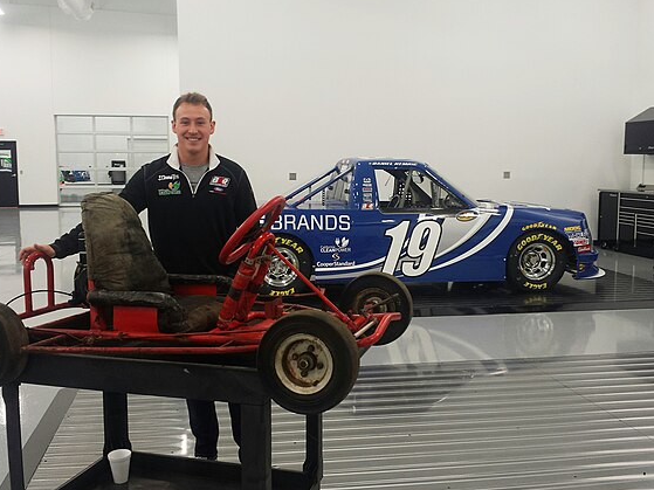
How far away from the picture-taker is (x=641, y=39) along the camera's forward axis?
394 inches

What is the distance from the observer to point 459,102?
9679 mm

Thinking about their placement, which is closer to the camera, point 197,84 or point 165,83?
point 197,84

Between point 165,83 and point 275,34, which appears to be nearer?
point 275,34

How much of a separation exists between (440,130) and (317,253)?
448 centimetres

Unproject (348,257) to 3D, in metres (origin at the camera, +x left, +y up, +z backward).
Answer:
(-0.20, -0.12, -6.06)

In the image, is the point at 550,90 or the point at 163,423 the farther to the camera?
the point at 550,90

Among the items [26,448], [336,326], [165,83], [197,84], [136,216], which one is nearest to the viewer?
[336,326]

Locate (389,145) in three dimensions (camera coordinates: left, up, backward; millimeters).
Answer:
(-946, 1519, -9604)

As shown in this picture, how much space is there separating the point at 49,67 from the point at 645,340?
16.7 m

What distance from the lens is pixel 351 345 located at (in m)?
1.83

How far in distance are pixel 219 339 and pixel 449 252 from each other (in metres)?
4.33

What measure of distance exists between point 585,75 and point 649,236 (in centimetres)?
279

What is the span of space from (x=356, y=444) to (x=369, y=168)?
11.3 ft

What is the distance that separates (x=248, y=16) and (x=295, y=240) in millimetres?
4632

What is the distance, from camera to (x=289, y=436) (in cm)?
322

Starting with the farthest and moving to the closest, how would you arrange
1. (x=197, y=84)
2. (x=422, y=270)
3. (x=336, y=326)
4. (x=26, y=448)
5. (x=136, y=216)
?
1. (x=197, y=84)
2. (x=422, y=270)
3. (x=26, y=448)
4. (x=136, y=216)
5. (x=336, y=326)

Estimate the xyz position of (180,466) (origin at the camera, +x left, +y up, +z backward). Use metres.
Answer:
(0.57, -0.86, -2.44)

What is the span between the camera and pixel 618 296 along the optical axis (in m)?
6.34

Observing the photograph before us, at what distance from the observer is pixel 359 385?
12.9 feet

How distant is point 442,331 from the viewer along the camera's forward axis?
513 centimetres

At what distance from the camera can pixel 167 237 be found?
2.62 metres

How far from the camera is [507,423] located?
11.0ft
